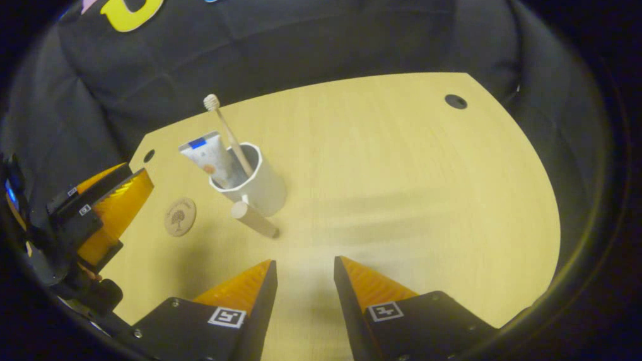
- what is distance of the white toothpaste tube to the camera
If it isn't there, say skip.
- Approx. 0.188 meters
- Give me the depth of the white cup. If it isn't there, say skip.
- Approx. 0.251 meters
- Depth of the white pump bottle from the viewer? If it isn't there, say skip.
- skip
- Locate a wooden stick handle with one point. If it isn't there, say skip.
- (x=255, y=220)
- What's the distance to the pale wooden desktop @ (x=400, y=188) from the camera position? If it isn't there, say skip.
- Approx. 0.295 meters
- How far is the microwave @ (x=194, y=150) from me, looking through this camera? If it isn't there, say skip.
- skip
